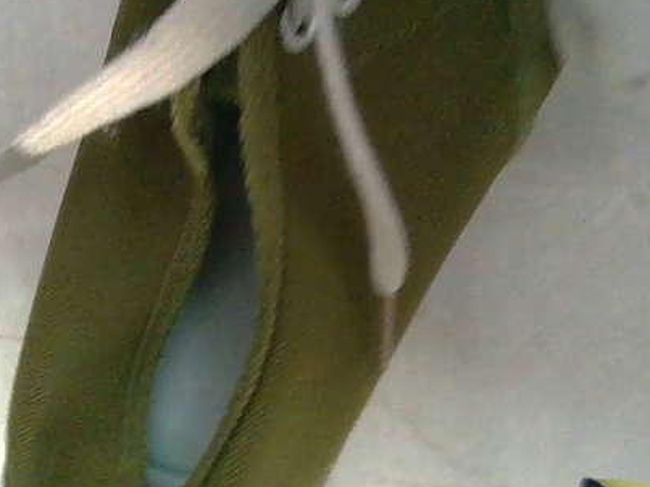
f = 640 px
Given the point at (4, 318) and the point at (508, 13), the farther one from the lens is the point at (4, 318).
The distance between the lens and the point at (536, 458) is 7 inches.
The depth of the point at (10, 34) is 7 inches.
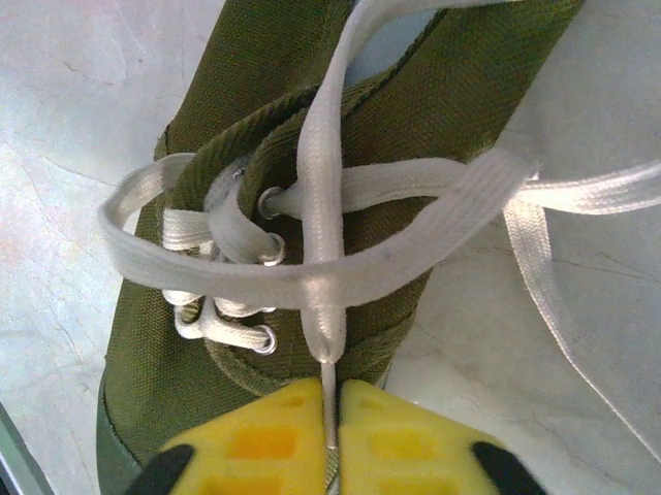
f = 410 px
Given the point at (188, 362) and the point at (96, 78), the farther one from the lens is the point at (96, 78).
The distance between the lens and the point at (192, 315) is 4 inches.
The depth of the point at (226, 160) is 3 inches.
